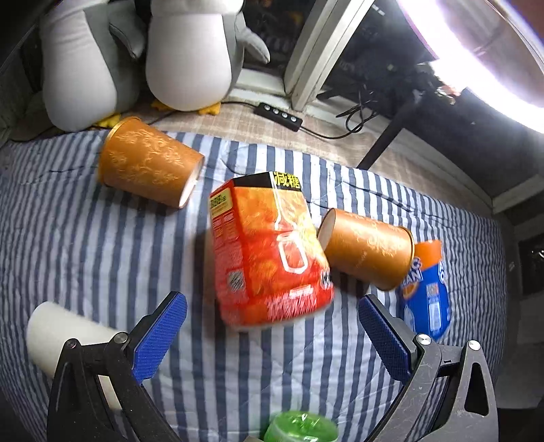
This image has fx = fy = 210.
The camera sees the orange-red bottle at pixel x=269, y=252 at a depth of 121 mm.
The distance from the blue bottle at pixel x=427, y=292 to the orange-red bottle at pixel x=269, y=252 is 187 mm.
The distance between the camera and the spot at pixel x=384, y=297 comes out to 220 mm.
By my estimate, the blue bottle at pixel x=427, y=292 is 176 mm from the camera.
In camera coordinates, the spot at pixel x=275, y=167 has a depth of 225 mm.
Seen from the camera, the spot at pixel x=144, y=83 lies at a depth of 198 mm.
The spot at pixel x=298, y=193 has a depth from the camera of 147 mm.
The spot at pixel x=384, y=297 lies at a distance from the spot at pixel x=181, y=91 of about 333 mm.
